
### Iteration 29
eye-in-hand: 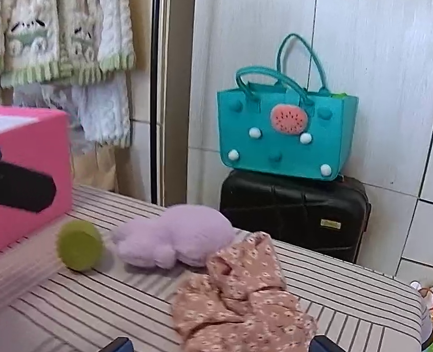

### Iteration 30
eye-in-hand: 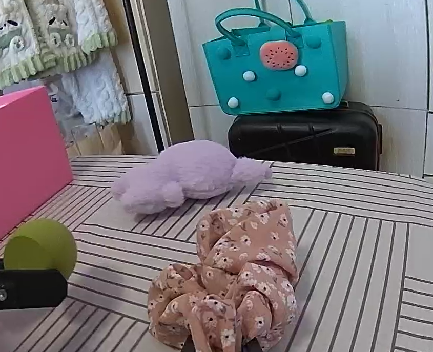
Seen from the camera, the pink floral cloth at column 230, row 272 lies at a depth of 151 mm.
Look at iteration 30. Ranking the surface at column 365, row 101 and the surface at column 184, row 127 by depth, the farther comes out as the surface at column 184, row 127.
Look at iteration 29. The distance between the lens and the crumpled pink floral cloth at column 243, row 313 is 232 mm.
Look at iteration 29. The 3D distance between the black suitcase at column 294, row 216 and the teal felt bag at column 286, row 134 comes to 193 mm.
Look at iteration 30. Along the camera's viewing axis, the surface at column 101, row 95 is 1338 mm out.
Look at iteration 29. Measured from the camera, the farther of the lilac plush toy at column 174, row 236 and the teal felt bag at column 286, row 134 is the teal felt bag.
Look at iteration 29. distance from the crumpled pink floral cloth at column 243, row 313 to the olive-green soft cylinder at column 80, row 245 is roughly 145 mm
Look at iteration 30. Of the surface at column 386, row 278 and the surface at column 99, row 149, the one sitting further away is the surface at column 99, row 149.
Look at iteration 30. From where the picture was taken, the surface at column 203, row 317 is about 117 mm away.
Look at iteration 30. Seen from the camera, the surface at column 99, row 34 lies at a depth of 1159 mm.
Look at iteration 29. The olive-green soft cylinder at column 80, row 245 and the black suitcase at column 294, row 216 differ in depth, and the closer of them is the olive-green soft cylinder.
